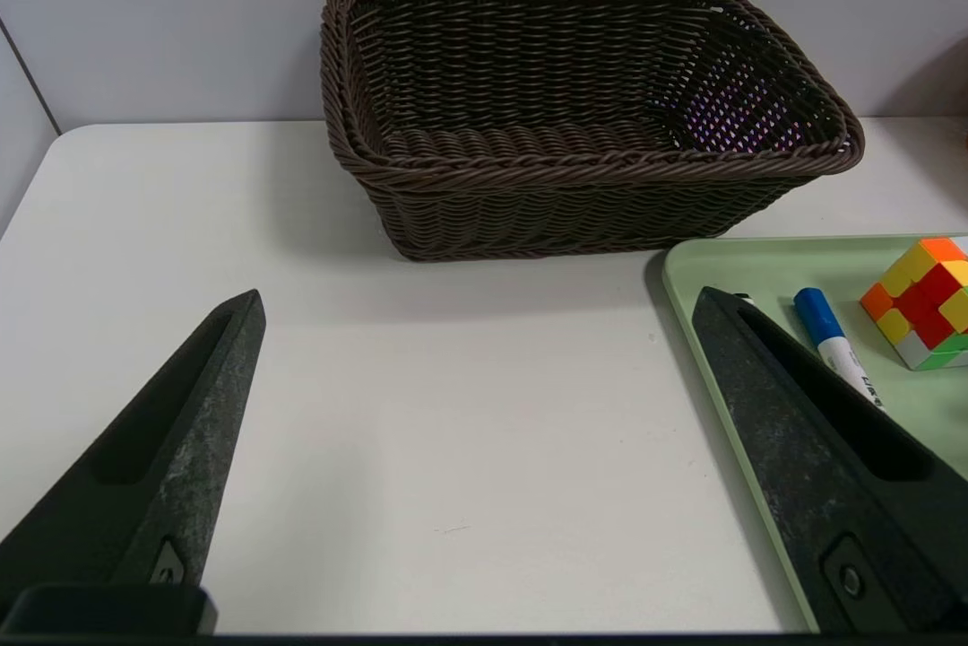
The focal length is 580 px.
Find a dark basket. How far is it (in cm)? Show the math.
Location: (574, 205)
Endpoints: (327, 130), (862, 130)
Size in the image = 862 - 327 = 535 px
Actual size ≈ 29.2 cm
Depth = focal length × actual size / size in the image = 580 × 29.2 / 535 = 31.7 cm
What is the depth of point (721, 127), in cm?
41.0
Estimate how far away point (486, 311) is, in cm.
35.5
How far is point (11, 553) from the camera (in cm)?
6.2
